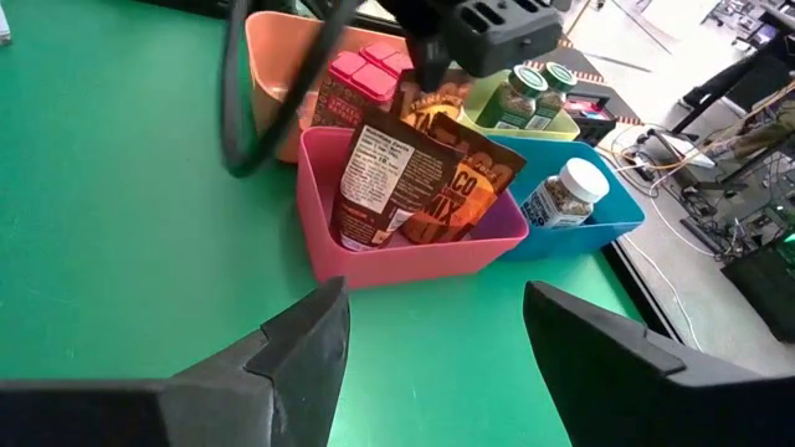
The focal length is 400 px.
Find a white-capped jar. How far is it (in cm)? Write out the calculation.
Position in the image: (559, 205)
Opposite edges: (538, 227), (596, 168)
Span in pixels = √((596 − 538)² + (227 − 168)²) = 83 px
Actual span ≈ 7.5 cm
Distance = focal length × actual span ÷ span in pixels = 400 × 7.5 ÷ 83 = 36.1 cm
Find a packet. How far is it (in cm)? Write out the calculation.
Position in the image: (401, 165)
Opposite edges: (345, 169), (420, 209)
Span in pixels = √((420 − 345)² + (209 − 169)²) = 85 px
Actual span ≈ 6.6 cm
Distance = focal length × actual span ÷ span in pixels = 400 × 6.6 ÷ 85 = 31.1 cm
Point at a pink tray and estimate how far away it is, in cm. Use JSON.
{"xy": [404, 262], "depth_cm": 31.2}
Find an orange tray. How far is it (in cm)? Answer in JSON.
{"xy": [280, 32], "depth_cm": 40.4}
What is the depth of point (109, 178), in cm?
31.0
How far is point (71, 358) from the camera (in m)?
0.232
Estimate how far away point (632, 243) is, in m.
2.134
